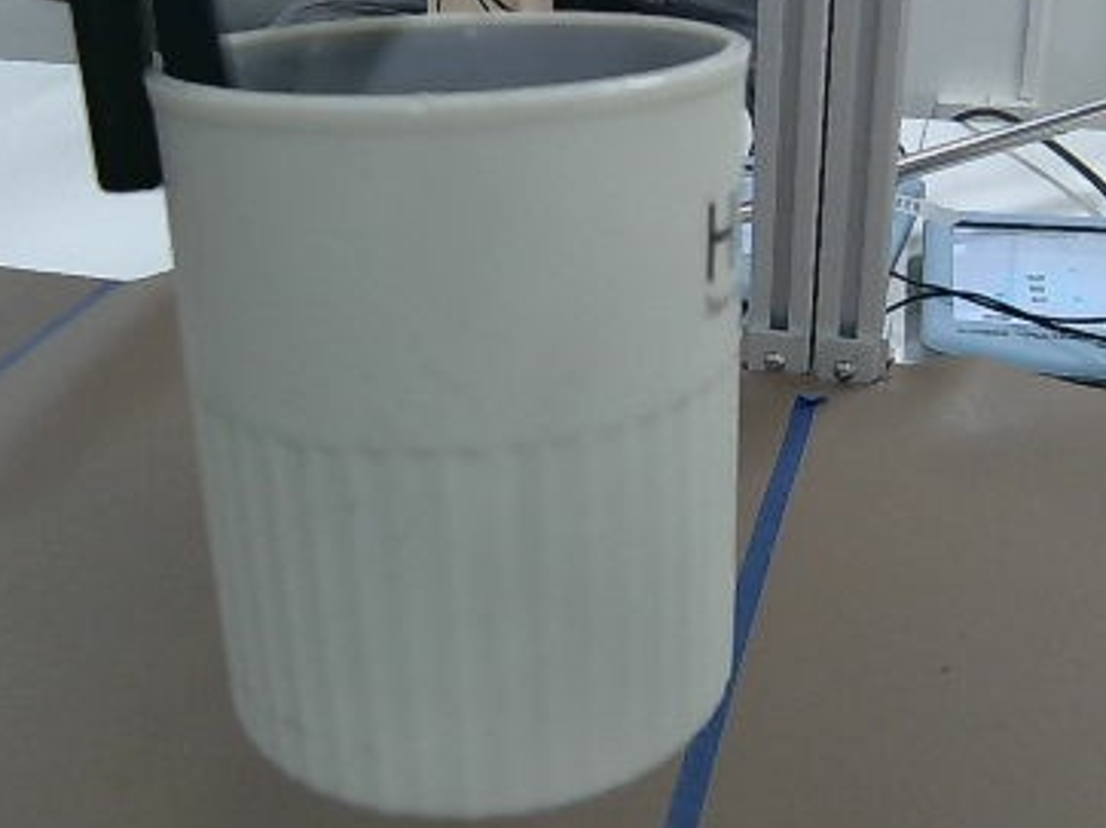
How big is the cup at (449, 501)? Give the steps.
Real span: about 14.2 cm
Endpoints: (449, 16), (449, 814)
Apparent span = 814 - 16 = 798 px
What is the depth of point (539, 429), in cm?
20.4
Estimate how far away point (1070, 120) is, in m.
1.139
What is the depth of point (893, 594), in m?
0.525
